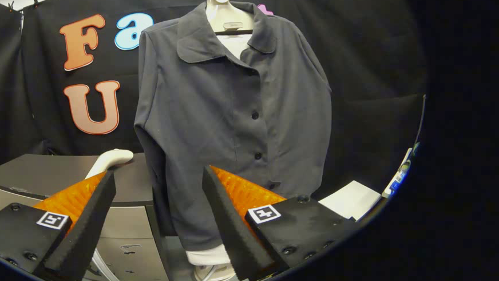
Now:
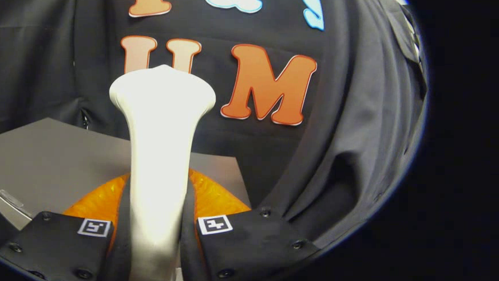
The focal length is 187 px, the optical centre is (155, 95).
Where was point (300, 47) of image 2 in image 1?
hidden
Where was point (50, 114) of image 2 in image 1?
[26, 152]
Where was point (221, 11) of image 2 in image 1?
[128, 52]
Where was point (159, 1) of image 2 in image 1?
[84, 54]
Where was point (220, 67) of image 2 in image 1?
[134, 96]
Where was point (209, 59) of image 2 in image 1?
[127, 92]
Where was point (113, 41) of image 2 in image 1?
[58, 92]
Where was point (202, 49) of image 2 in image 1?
[120, 85]
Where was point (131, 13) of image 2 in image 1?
[66, 68]
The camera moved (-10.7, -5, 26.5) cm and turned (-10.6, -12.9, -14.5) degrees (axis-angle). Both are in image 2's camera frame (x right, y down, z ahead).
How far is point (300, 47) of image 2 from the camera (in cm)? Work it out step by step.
Same point in image 1: hidden, so can't triangulate
Estimated depth ≈ 58.1 cm
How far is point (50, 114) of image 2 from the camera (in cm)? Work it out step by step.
Same point in image 1: (26, 152)
Lens distortion: too large to triangulate
Estimated depth ≈ 76.1 cm
